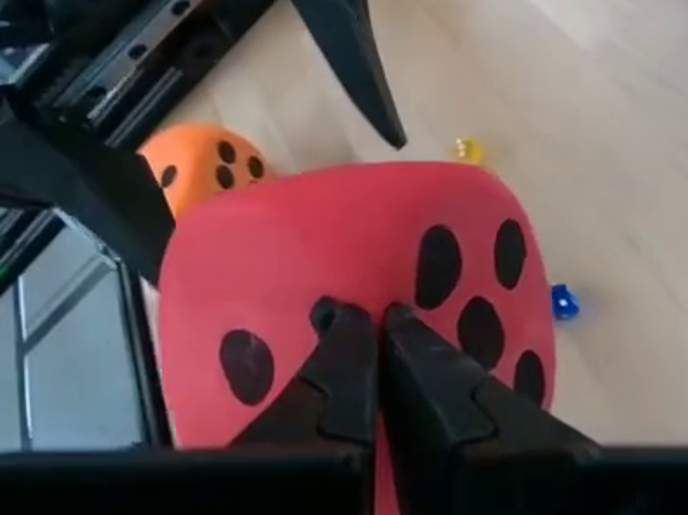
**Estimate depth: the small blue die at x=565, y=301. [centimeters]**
27

